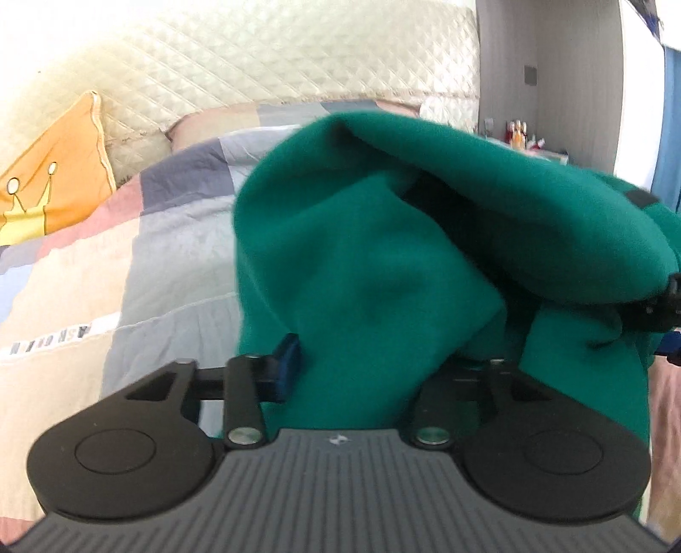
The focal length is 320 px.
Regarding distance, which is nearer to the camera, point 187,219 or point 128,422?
point 128,422

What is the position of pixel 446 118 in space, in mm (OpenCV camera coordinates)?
(362, -509, 971)

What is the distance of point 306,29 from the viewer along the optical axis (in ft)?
2.336

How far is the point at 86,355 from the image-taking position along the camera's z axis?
0.221 metres

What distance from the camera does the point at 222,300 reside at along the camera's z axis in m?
0.286

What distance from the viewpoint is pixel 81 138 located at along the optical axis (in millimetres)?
535

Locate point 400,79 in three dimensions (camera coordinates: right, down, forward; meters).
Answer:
(0.184, -0.579, 0.853)

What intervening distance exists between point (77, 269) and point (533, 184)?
1.655 feet

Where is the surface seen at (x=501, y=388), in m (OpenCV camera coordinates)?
(0.044, 0.033, 0.075)

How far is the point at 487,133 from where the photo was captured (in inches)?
42.72

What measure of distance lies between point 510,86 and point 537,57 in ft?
0.911

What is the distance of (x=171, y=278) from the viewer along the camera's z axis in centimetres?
32.0

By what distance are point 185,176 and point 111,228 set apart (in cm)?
15.4

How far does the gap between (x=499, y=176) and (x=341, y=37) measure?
36.21 inches

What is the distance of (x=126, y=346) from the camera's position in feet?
0.769

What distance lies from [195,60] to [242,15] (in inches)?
7.19

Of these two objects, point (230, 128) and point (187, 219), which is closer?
point (187, 219)

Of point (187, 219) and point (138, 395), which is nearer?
point (138, 395)

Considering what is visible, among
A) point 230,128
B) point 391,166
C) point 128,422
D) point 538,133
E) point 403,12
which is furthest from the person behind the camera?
point 538,133

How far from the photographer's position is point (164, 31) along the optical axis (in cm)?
58.3

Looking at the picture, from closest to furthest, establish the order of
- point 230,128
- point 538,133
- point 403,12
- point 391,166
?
point 391,166 < point 230,128 < point 403,12 < point 538,133

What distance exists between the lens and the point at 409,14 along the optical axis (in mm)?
768

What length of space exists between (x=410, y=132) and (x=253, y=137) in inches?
19.75
